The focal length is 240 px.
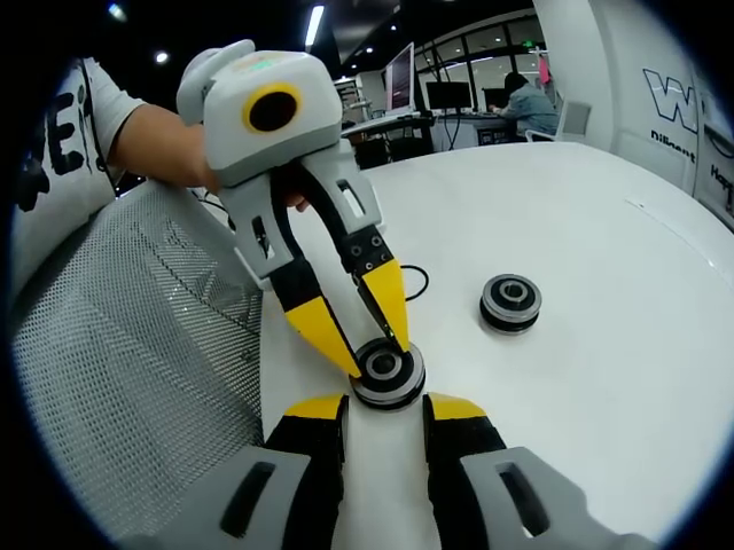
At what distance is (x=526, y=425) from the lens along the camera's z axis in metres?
0.092

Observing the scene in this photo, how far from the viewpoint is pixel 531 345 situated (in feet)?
0.417

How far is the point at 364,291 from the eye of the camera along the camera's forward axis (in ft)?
0.407

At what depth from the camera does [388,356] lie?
0.126 m

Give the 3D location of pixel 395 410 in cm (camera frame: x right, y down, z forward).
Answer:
(0.9, 7.1, 12.0)

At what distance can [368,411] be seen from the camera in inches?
4.80

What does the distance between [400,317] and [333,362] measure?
6.3 cm

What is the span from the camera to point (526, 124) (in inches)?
51.72

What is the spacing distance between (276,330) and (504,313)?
17.3 cm

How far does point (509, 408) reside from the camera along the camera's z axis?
10.2 cm

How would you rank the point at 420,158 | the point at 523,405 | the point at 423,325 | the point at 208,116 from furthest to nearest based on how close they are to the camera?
the point at 420,158 > the point at 423,325 > the point at 523,405 > the point at 208,116

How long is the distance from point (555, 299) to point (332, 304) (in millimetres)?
180

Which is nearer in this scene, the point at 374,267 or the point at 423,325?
the point at 374,267

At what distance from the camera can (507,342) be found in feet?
0.442

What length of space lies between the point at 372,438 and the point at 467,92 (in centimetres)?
298.9

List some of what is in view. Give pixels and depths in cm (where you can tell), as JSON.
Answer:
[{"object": "black rubber ring", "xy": [387, 400]}, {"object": "wheel", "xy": [387, 370], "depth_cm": 12.0}]

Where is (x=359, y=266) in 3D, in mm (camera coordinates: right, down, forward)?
(-9, -7, 121)

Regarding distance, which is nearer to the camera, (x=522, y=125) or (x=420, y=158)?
(x=420, y=158)
